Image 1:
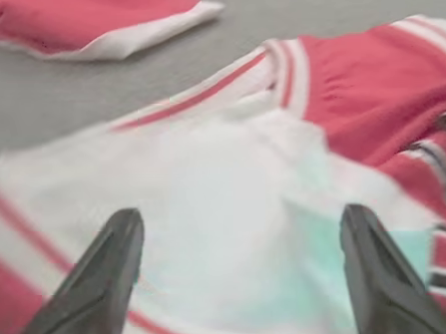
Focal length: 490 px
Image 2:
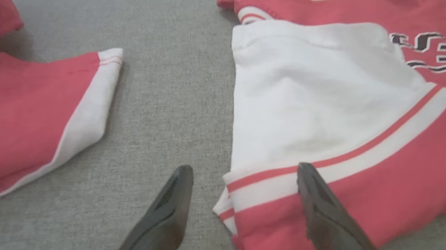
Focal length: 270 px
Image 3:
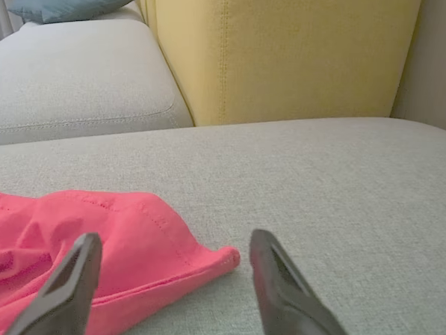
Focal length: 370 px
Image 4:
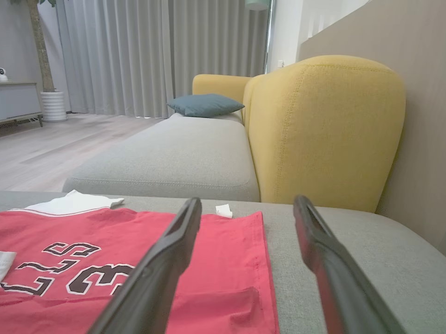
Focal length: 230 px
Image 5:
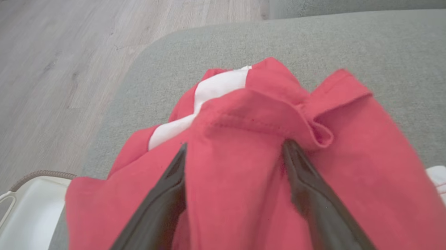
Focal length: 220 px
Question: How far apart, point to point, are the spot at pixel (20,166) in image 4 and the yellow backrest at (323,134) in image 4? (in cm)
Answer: 194.1cm

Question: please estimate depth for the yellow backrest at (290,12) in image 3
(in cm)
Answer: 52.7cm

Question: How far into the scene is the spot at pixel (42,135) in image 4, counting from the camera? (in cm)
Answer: 245.7cm

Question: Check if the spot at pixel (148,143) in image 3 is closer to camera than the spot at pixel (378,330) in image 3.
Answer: Nope

